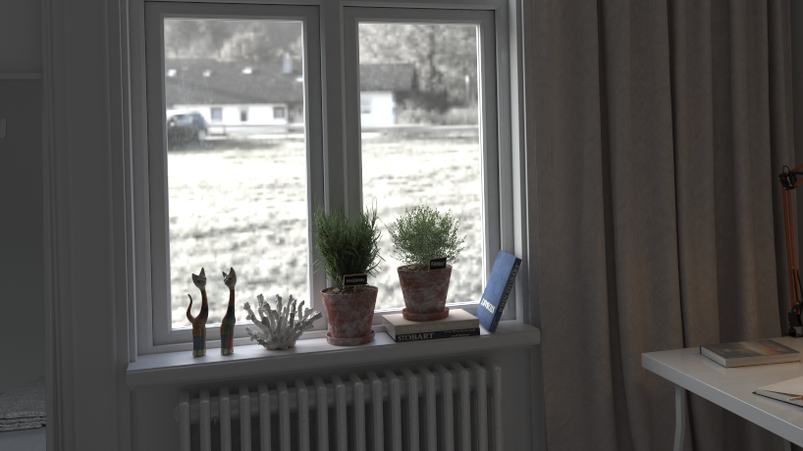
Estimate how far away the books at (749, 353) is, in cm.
226.9
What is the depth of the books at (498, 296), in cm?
250.8
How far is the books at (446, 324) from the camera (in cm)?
244.1
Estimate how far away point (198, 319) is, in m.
2.236
